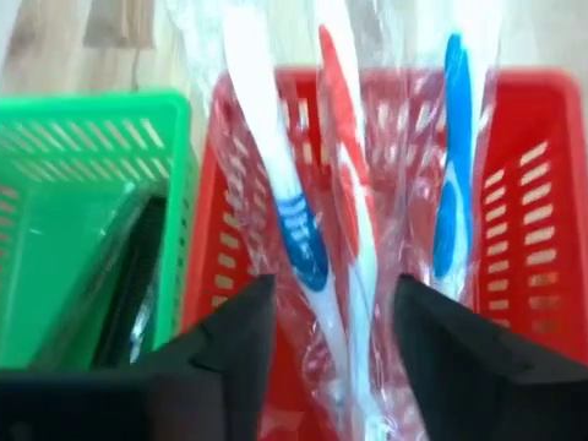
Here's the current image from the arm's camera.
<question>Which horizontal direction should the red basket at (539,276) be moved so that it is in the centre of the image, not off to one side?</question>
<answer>left</answer>
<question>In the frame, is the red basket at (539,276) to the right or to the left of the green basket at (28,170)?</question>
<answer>right</answer>
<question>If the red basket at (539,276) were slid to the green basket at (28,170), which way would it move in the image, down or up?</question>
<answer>up</answer>
